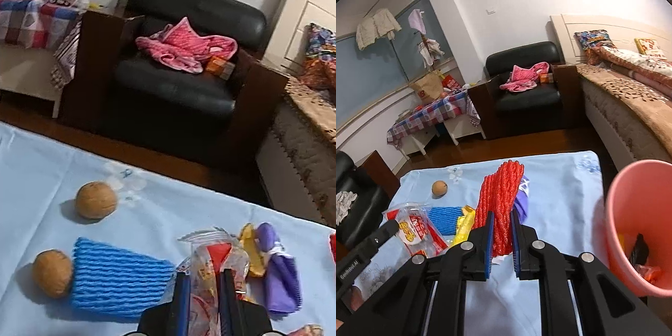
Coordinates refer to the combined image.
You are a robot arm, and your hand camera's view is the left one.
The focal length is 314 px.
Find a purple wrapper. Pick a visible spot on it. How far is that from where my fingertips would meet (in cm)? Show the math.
Where the fingertips would meet: at (203, 282), depth ≈ 13.1 cm
Purple wrapper: at (282, 277), depth ≈ 28.6 cm
Ahead = object depth - fingertip depth = 28.6 - 13.1 = 15.5 cm
Right of the fingertips ≈ 7.5 cm
Down from the fingertips ≈ 3.9 cm
Straight-line distance = √(ahead² + right² + down²) = √(15.5² + 7.5² + 3.9²) = 17.7 cm
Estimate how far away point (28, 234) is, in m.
0.238
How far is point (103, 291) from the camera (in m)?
0.203
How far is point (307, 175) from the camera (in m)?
1.026
